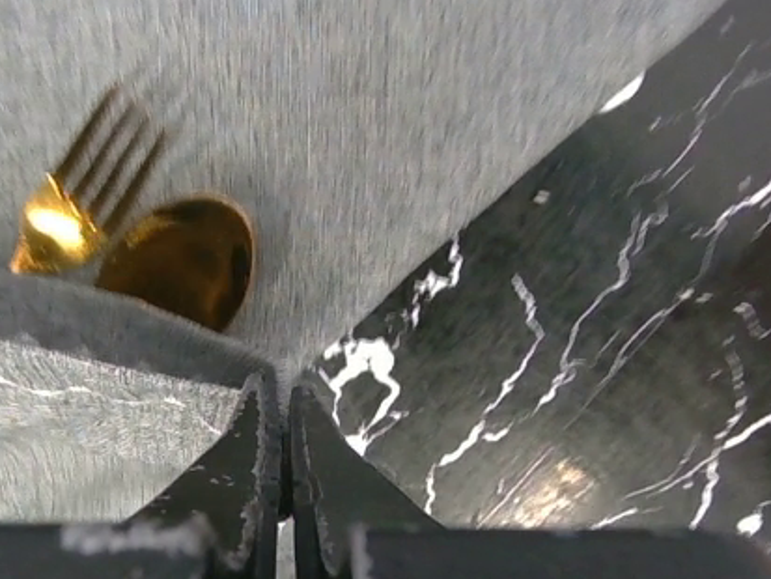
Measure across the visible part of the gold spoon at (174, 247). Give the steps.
Real size ≈ 4.0 cm
Endpoints: (130, 231), (250, 276)
Size in pixels = √((250 - 130)² + (276 - 231)²) = 128 px
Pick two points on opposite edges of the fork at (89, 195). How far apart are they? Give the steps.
Real size ≈ 2.7 cm
Endpoints: (54, 170), (123, 220)
Size in pixels = √((123 - 54)² + (220 - 170)²) = 85 px
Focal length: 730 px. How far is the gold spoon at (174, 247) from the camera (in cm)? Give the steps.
Distance from the camera = focal length × real size / size in pixels = 730 × 4.0 / 128 = 22.8 cm
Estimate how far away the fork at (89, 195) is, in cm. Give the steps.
Distance from the camera = focal length × real size / size in pixels = 730 × 2.7 / 85 = 23.2 cm
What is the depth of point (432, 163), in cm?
22.0
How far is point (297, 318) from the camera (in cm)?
23.1
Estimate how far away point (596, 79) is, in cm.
21.1
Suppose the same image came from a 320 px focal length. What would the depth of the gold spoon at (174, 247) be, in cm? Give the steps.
Distance from the camera = focal length × real size / size in pixels = 320 × 4.0 / 128 = 10.0 cm
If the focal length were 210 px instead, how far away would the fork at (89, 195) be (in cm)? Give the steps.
Distance from the camera = focal length × real size / size in pixels = 210 × 2.7 / 85 = 6.7 cm
